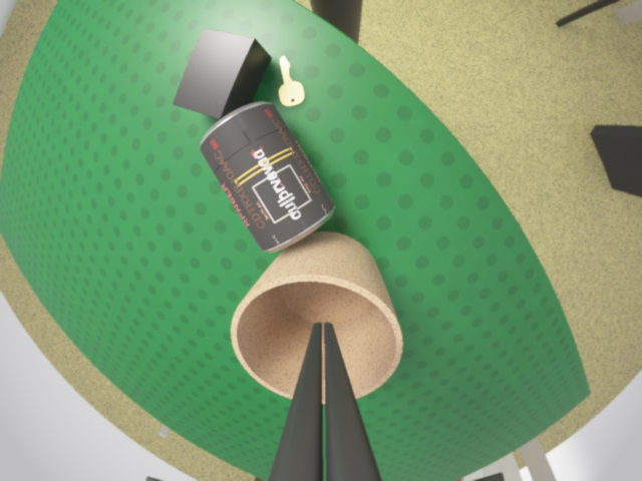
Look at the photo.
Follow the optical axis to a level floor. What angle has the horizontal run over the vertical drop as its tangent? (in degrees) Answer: Roughly 19 deg.
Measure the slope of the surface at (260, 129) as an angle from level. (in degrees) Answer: Roughly 39 deg.
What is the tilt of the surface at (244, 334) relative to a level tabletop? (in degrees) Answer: Roughly 88 deg.
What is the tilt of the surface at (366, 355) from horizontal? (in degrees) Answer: Roughly 87 deg.
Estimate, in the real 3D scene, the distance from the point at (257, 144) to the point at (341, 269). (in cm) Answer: Roughly 10.6 cm.
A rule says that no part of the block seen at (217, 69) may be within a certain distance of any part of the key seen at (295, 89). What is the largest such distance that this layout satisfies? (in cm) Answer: Roughly 0.9 cm.
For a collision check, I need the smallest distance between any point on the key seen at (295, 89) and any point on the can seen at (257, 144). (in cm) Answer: Roughly 1.6 cm.
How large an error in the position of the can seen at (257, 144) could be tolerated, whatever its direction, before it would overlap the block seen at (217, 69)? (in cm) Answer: Roughly 0.7 cm.
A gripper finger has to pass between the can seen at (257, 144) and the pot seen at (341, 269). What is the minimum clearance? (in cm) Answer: Roughly 0.7 cm.
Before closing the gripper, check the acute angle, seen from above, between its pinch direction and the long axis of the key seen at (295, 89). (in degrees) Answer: Roughly 79 deg.
